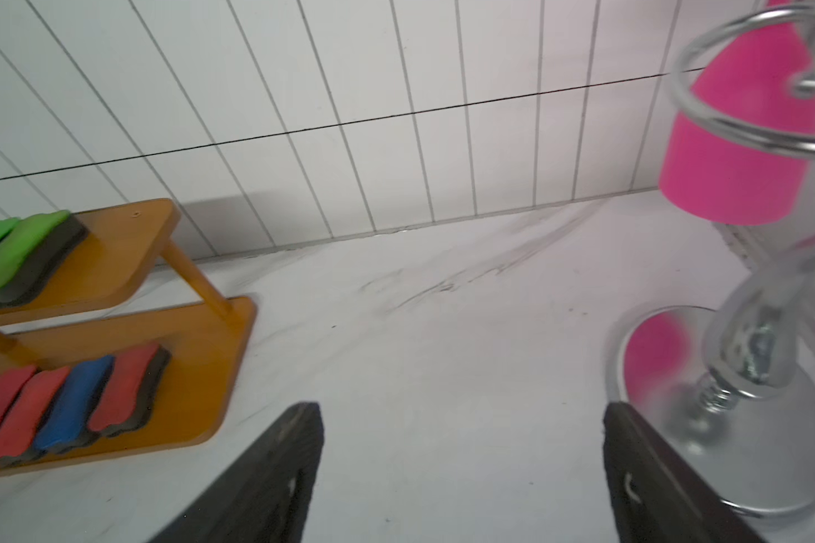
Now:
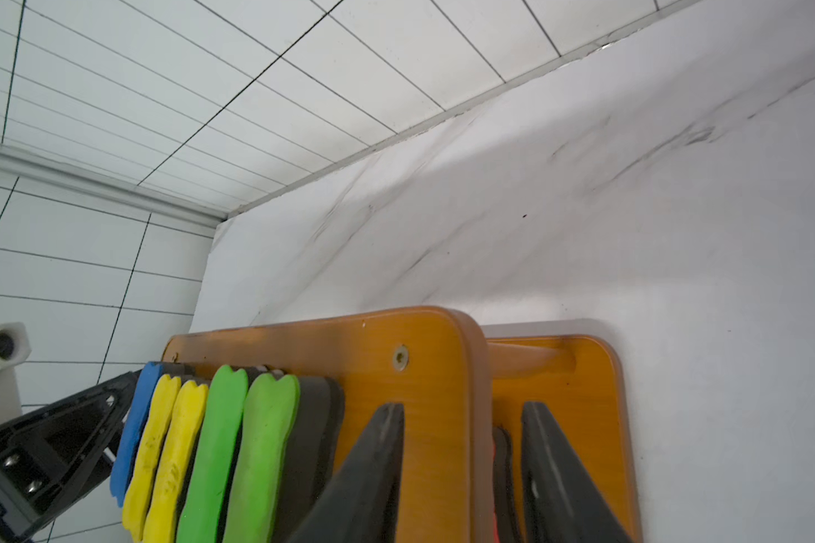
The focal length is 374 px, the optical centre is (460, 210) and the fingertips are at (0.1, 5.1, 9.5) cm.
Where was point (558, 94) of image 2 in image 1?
[370, 251]
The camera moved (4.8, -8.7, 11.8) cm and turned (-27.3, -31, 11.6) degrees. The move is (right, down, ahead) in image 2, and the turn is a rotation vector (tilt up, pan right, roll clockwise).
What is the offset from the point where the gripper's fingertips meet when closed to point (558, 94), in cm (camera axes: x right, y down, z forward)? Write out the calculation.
In image 1: (370, 251)
Lens distortion: small, but non-square pixels can throw off triangulation
Depth ≈ 30.8 cm
Right of the camera ≈ 8.1 cm
Down from the camera ≈ -8.9 cm
From the fingertips = (right, down, depth) - fingertips = (8.1, -8.9, 30.8) - (0.1, 5.1, 9.5) = (8.0, -14.0, 21.3) cm
Would closing now pinch that exact spot? no
